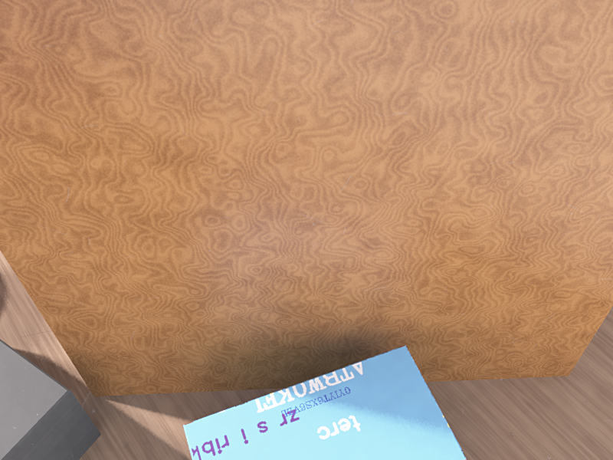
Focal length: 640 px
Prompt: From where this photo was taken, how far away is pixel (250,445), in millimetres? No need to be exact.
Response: 310 mm

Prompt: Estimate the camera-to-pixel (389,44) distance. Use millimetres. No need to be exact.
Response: 214 mm

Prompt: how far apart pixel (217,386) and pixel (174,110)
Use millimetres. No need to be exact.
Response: 223 mm

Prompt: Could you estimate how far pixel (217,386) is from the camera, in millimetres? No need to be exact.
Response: 404 mm

